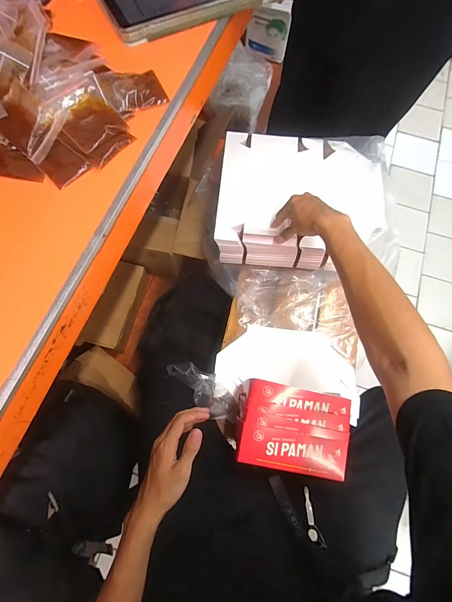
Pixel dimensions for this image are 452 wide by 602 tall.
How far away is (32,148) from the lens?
37.4cm

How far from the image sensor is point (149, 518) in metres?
0.41

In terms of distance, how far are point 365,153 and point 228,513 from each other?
772 mm

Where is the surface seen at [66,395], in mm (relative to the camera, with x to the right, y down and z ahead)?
(-377, 224, 724)

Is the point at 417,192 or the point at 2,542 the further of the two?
the point at 417,192

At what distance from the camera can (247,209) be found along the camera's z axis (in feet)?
2.22

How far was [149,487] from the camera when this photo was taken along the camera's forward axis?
0.42 meters

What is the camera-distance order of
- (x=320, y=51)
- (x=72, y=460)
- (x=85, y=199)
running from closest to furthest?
(x=85, y=199)
(x=72, y=460)
(x=320, y=51)

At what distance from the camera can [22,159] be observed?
1.231 feet

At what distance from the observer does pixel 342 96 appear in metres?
0.75

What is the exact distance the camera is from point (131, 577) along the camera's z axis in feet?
1.24

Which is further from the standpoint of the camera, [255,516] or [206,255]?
[206,255]

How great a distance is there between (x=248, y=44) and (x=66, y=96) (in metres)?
1.33

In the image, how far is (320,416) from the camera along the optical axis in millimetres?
501

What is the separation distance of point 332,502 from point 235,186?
645 millimetres

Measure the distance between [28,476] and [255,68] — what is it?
139.2 cm

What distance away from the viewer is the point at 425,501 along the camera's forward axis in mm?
246

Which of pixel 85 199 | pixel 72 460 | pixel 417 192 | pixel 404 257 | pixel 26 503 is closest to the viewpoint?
pixel 85 199

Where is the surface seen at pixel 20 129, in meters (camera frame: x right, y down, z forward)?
(-0.253, -0.211, 0.378)

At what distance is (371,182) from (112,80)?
547 mm

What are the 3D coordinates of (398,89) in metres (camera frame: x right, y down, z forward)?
(0.401, -0.492, 0.713)

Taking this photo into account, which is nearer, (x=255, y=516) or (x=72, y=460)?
(x=255, y=516)

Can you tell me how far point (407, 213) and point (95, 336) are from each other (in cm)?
131.0
